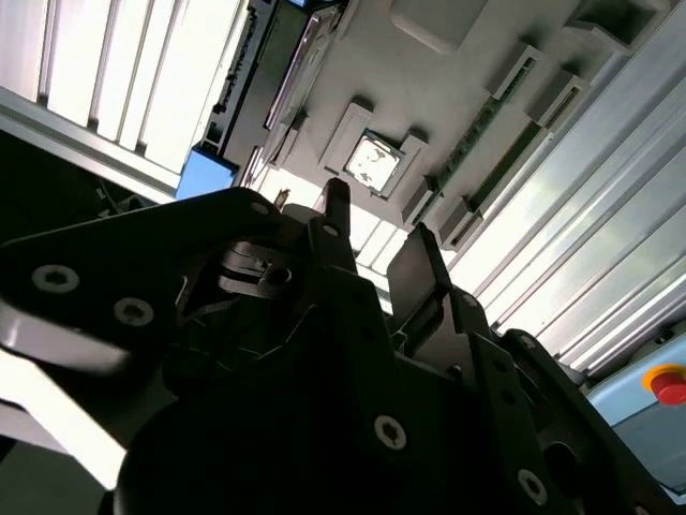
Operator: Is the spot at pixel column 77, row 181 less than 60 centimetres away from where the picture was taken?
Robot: no
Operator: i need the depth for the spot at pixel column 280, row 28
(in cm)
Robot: 14.8 centimetres
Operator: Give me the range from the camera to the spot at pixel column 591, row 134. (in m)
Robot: 0.310 metres
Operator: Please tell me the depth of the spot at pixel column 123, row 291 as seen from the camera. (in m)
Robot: 0.071 metres
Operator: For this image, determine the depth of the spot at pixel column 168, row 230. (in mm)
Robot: 89 millimetres
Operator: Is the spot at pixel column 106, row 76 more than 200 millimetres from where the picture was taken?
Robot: yes
